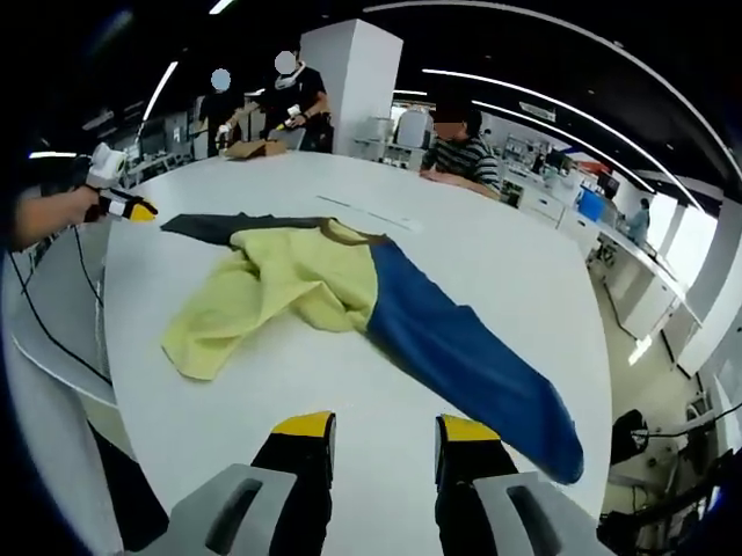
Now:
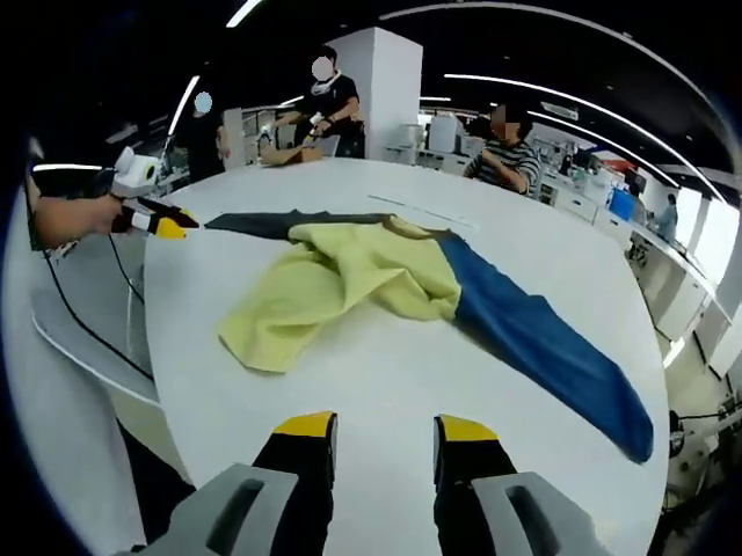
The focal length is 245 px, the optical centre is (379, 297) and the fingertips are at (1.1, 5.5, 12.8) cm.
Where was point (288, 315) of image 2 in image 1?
[216, 328]
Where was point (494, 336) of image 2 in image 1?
[403, 351]
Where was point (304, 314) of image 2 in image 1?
[229, 327]
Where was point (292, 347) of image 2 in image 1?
[217, 357]
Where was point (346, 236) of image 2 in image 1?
[279, 244]
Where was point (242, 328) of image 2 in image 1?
[179, 338]
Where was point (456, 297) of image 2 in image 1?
[369, 310]
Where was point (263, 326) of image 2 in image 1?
[192, 338]
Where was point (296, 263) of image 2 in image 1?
[232, 272]
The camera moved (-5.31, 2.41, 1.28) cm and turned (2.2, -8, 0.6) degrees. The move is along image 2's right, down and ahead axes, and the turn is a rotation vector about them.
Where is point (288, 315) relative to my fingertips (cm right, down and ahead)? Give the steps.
In image 1: (216, 328)
Lens distortion: too large to triangulate
Depth by eye: about 21.3 cm
Right of the camera: about -8.4 cm
Down from the camera: about 1.6 cm
From the fingertips = (right, down, depth) - fingertips = (-8.4, 1.6, 21.3) - (1.1, 5.5, 12.8) = (-9.5, -3.9, 8.5) cm
Between the fingers? no
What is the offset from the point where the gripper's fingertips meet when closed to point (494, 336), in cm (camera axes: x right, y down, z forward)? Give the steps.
In image 1: (403, 351)
Lens distortion: too large to triangulate
Depth by eye: about 21.2 cm
Right of the camera: about 10.8 cm
Down from the camera: about 3.7 cm
From the fingertips = (right, down, depth) - fingertips = (10.8, 3.7, 21.2) - (1.1, 5.5, 12.8) = (9.7, -1.8, 8.4) cm
Between the fingers? no
